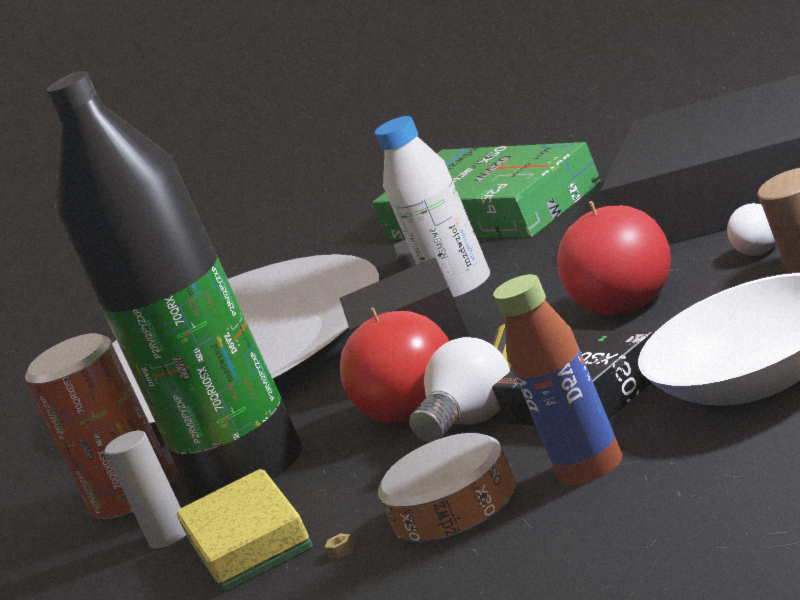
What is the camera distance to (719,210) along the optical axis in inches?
83.84

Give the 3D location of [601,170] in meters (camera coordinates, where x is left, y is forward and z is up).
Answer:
(-0.163, 2.356, 0.105)

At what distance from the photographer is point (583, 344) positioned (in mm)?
1966

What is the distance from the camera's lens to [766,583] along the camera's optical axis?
1636mm

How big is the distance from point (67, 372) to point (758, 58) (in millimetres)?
723

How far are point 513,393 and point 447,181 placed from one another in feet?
0.993

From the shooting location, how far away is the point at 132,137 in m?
1.980

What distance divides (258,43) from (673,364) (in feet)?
4.306

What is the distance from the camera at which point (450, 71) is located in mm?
2767

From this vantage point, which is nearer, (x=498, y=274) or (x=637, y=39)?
(x=498, y=274)

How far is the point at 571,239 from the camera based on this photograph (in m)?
2.045

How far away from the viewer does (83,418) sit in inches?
80.78

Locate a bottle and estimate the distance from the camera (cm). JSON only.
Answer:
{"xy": [429, 207], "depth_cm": 220.1}

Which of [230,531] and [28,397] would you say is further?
[28,397]

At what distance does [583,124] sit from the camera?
97.50 inches

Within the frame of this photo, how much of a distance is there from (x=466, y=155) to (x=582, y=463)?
60.9 centimetres

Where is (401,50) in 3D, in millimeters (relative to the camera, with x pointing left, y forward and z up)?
(-1, 2897, 248)

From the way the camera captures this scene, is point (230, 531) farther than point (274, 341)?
No

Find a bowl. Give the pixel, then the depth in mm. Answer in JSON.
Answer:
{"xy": [730, 345], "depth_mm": 1924}
